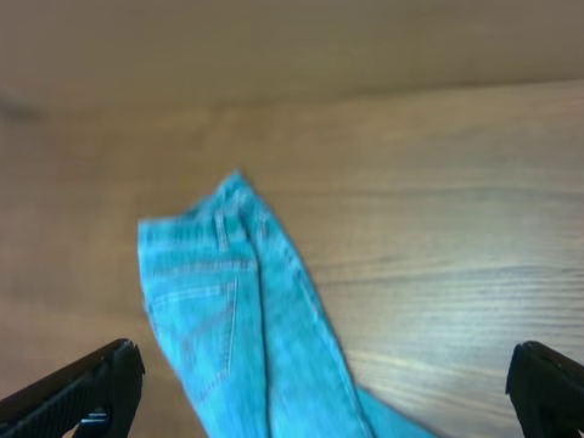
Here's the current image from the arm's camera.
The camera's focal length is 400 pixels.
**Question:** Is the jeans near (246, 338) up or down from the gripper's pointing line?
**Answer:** down

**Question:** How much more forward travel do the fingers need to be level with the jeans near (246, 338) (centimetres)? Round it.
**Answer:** 30 centimetres

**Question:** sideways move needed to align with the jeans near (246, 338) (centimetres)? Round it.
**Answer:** left 10 centimetres

